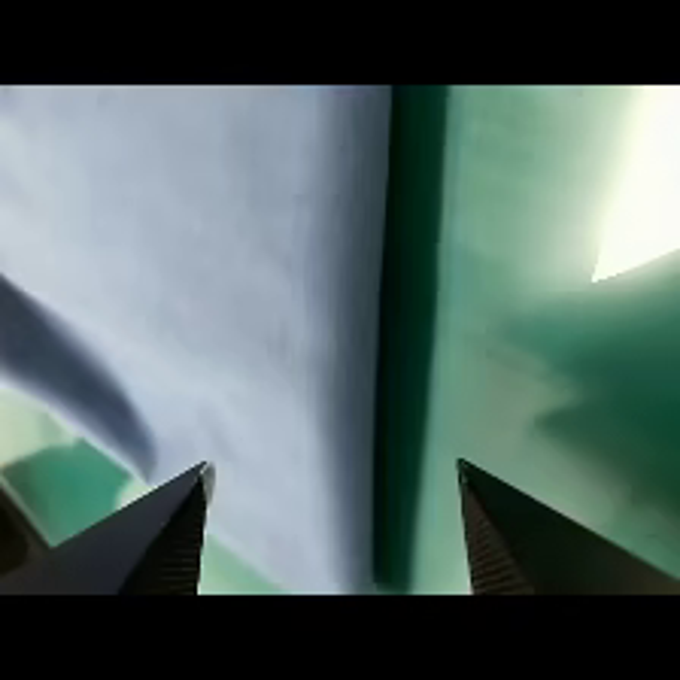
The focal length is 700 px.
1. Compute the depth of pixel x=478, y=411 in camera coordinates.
160 mm
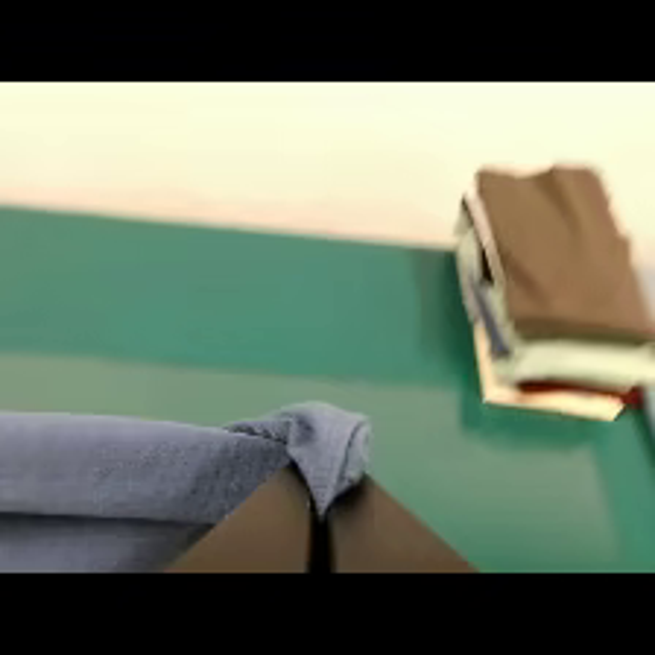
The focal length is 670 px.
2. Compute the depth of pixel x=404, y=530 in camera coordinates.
120 mm
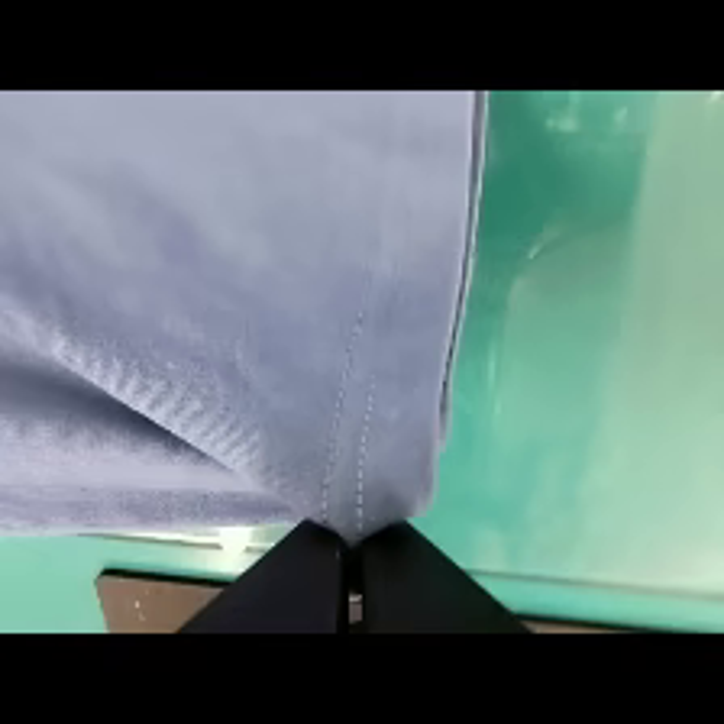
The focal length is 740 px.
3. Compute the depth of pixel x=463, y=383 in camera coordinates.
250 mm
